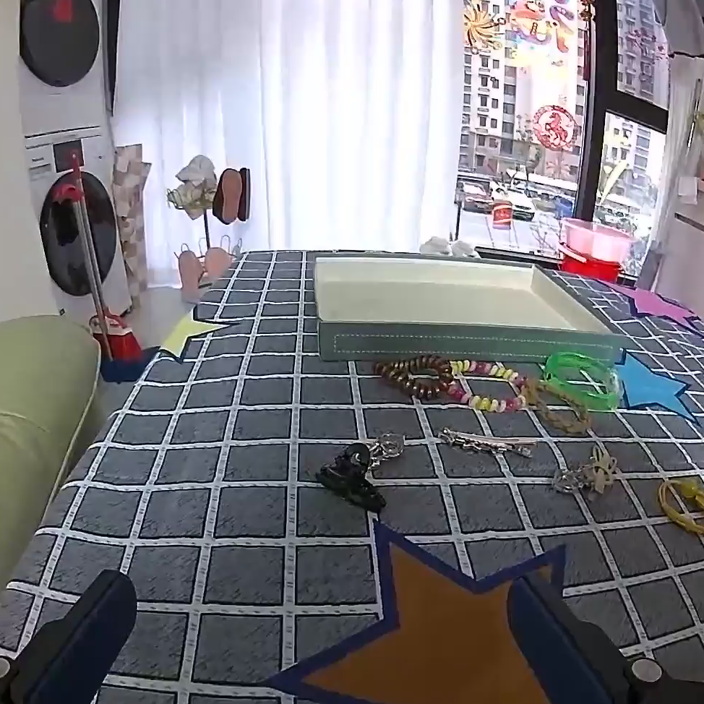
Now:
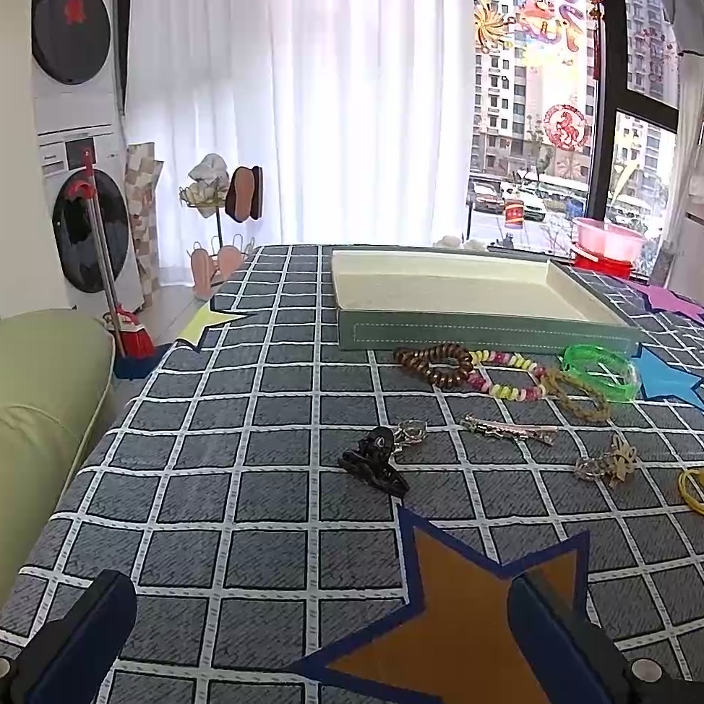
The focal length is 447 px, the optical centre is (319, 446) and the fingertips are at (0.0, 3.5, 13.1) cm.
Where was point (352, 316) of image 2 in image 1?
[332, 326]
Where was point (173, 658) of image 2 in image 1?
[153, 672]
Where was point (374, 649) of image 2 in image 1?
[349, 664]
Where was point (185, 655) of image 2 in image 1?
[165, 669]
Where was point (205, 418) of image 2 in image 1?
[186, 432]
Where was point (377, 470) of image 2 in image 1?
[353, 485]
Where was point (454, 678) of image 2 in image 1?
[426, 693]
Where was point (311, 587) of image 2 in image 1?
[288, 603]
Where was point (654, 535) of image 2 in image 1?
[632, 548]
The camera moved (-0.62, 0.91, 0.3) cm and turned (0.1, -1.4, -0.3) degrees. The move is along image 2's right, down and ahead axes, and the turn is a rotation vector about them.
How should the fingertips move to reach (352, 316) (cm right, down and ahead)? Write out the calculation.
Same point in image 1: (332, 326)
Lens distortion: too large to triangulate
Depth by eye ≈ 33.6 cm
Right of the camera ≈ 2.5 cm
Down from the camera ≈ -10.1 cm
From the fingertips = (right, down, depth) - fingertips = (2.5, -10.1, 33.6) - (0.0, 3.5, 13.1) = (2.5, -13.6, 20.5) cm
Between the fingers? no
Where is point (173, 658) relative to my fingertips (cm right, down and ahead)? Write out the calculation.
Same point in image 1: (153, 672)
Lens distortion: too large to triangulate
Depth by eye ≈ 16.2 cm
Right of the camera ≈ -6.0 cm
Down from the camera ≈ 8.8 cm
From the fingertips = (right, down, depth) - fingertips = (-6.0, 8.8, 16.2) - (0.0, 3.5, 13.1) = (-6.0, 5.3, 3.1) cm
Between the fingers? no
